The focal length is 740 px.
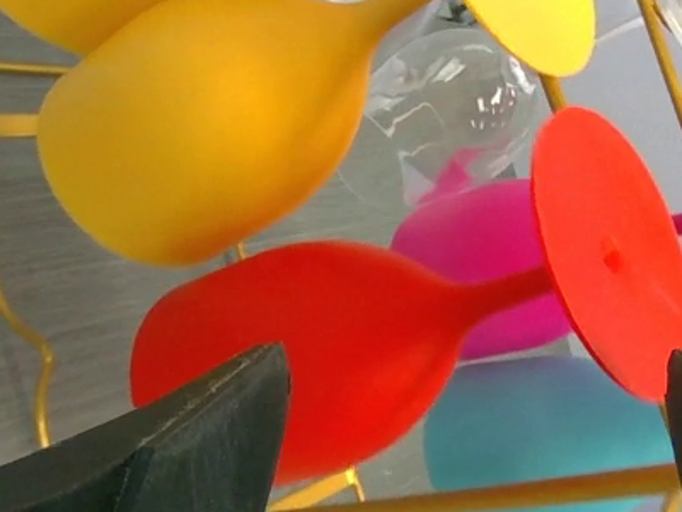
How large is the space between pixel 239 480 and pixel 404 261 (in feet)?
0.362

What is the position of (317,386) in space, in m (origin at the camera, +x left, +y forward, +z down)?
(0.006, 0.218, 0.038)

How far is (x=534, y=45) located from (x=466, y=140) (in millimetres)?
134

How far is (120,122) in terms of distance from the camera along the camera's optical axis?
0.753 ft

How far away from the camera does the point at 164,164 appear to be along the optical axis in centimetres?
22.5

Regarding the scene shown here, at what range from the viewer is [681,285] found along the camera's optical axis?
0.620 feet

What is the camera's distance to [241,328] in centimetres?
23.2

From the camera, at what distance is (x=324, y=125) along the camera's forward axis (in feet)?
0.712

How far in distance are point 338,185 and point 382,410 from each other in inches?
15.05

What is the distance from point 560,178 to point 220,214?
11.0 cm

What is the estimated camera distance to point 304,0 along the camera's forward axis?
0.208m

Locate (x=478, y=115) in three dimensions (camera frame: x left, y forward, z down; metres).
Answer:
(-0.056, 0.295, -0.057)

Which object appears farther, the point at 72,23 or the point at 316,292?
the point at 72,23

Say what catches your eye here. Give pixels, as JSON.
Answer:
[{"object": "red glass", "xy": [311, 350]}]

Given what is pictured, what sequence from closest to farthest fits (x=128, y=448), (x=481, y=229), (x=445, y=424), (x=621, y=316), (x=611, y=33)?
(x=128, y=448) → (x=621, y=316) → (x=481, y=229) → (x=445, y=424) → (x=611, y=33)

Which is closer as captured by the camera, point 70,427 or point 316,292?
point 316,292

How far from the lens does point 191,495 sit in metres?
0.106

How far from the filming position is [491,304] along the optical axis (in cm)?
20.1
